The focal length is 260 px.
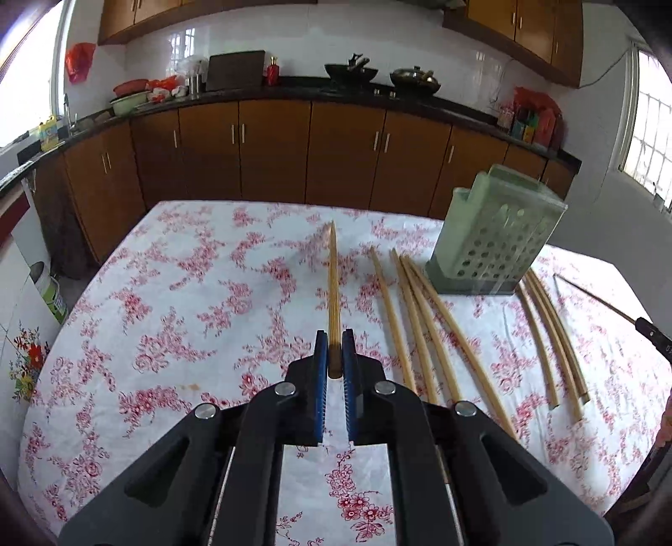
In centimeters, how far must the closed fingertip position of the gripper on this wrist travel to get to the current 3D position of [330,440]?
8.6

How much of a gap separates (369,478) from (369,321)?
142 millimetres

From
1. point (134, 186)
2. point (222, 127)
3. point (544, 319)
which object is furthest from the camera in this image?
point (134, 186)

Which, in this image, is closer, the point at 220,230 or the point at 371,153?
the point at 220,230

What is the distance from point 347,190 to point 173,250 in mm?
1274

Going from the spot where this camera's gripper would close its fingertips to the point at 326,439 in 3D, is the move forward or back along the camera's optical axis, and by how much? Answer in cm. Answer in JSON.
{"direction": "forward", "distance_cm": 2.4}

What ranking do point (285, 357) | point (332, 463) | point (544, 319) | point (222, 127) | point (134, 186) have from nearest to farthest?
1. point (332, 463)
2. point (285, 357)
3. point (544, 319)
4. point (222, 127)
5. point (134, 186)

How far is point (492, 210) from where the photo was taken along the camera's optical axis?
204 millimetres

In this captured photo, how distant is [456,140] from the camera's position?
47.45 inches

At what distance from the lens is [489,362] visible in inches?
8.39

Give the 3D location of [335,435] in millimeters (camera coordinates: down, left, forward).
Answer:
(115, 0, 158)

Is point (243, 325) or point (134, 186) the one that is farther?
point (134, 186)

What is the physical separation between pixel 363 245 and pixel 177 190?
1.55m

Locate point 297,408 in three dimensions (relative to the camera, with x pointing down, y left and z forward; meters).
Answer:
(0.039, 0.011, 0.068)

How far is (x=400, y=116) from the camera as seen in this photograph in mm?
1141

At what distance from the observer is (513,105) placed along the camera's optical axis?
4.480 feet

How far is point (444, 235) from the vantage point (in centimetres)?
27.2

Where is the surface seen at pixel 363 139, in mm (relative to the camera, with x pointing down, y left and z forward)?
(-703, -151, 1235)

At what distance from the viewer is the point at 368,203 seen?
4.918 ft

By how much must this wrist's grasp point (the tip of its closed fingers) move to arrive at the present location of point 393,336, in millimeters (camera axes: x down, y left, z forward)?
(24, -54, 99)

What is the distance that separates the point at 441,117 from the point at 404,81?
1.105 feet

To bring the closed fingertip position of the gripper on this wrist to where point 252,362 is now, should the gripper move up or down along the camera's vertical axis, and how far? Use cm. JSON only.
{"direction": "down", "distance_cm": 3.8}

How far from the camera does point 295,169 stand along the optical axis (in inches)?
52.85

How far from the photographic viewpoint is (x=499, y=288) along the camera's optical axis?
28.3 cm

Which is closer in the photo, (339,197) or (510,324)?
(510,324)

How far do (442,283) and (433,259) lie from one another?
0.122ft

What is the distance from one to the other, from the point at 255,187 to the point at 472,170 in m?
1.30
